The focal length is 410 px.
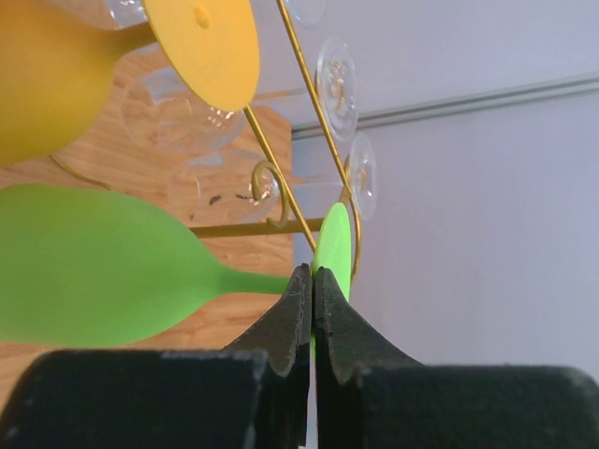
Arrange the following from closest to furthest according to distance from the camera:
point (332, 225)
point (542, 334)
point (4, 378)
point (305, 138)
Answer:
point (332, 225) → point (4, 378) → point (542, 334) → point (305, 138)

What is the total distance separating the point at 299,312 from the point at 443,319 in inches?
31.82

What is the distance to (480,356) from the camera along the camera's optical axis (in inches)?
30.95

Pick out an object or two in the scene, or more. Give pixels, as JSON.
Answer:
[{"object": "green wine glass", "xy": [81, 267]}]

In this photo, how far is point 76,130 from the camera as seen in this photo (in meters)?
0.204

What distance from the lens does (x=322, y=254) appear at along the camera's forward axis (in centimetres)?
15.1

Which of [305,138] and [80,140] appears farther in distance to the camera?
[305,138]

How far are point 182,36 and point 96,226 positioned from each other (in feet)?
0.287

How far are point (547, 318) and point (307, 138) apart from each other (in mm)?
663

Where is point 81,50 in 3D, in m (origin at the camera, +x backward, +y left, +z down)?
(-0.177, 0.093, -0.075)

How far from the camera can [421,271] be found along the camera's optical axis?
86.0cm

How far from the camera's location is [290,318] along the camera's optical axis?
0.095 meters

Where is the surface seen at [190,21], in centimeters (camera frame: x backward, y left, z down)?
(-14.9, 3.9, -7.4)

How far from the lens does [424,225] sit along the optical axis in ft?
2.858

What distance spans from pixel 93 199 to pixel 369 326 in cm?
15.2

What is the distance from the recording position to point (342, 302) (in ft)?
0.351

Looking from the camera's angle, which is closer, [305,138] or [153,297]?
[153,297]

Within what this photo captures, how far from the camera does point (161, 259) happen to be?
17.6cm
